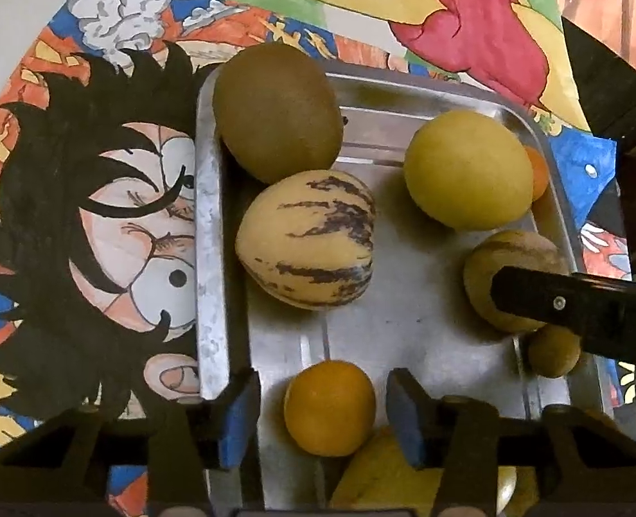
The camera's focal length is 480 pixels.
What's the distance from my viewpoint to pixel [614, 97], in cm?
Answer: 73.2 cm.
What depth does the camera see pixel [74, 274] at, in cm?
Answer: 16.4 cm.
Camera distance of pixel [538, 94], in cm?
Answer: 32.1 cm.
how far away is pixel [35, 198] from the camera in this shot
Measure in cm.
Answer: 16.8 cm.
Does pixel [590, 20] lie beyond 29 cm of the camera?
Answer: Yes.
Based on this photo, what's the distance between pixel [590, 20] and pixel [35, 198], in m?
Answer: 0.790 m.
